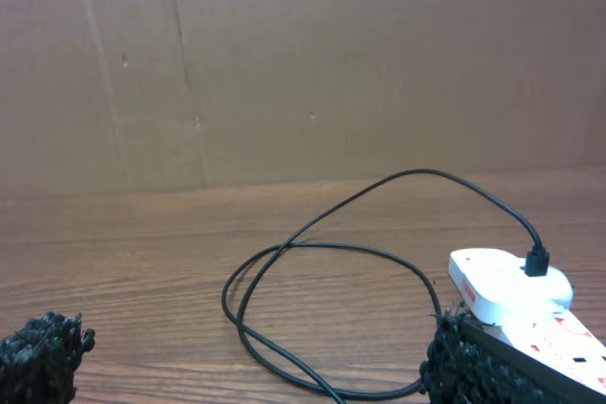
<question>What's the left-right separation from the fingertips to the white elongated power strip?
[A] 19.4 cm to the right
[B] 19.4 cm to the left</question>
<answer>[A]</answer>
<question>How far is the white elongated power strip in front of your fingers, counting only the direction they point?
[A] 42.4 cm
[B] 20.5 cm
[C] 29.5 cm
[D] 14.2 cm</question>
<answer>[D]</answer>
